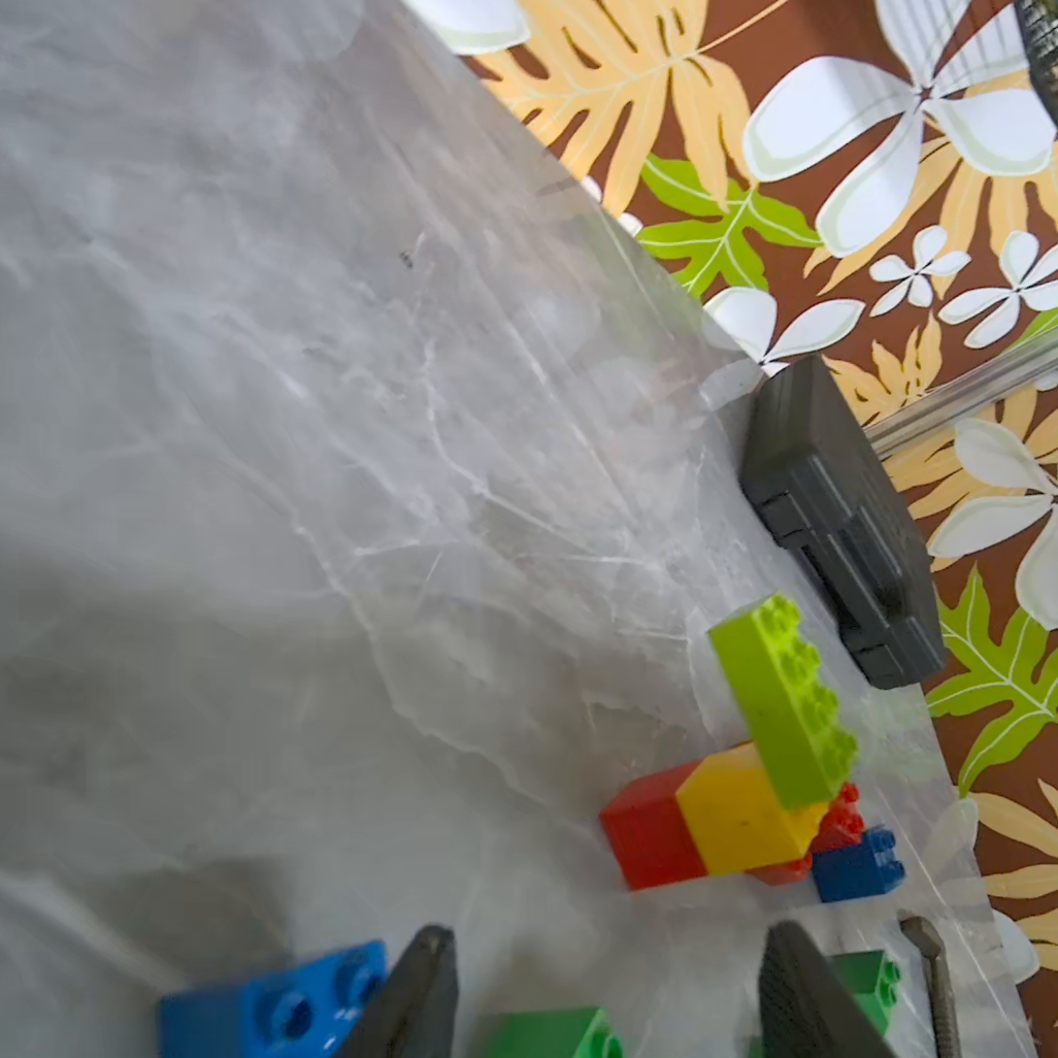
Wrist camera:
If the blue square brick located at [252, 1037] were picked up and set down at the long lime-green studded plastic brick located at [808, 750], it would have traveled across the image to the right.
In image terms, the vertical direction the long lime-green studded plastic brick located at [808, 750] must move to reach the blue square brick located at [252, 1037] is down.
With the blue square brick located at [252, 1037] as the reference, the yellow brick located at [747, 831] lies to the right in the picture.
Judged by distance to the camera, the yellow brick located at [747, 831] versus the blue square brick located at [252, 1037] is farther.
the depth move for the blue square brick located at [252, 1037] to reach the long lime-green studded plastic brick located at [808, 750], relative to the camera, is farther
